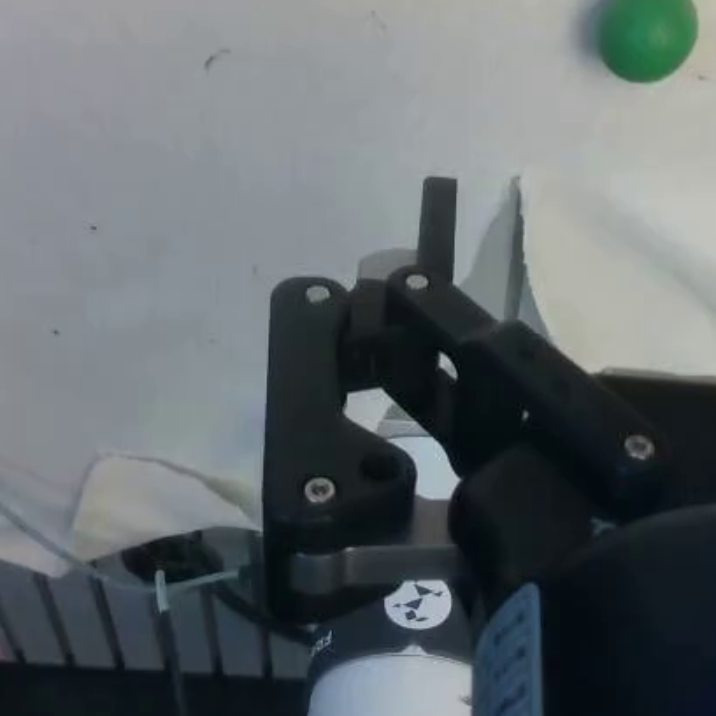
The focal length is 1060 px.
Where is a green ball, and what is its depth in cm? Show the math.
Position in the image: (650, 21)
Edge pixels: (599, 29), (697, 29)
Size in the image = 697 - 599 = 98 px
Actual size ≈ 4.1 cm
Depth = focal length * actual size / size in the image = 1060 * 4.1 / 98 = 44.3 cm
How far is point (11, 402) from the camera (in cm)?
66.1
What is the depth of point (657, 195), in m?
0.545
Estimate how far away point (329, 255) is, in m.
0.576
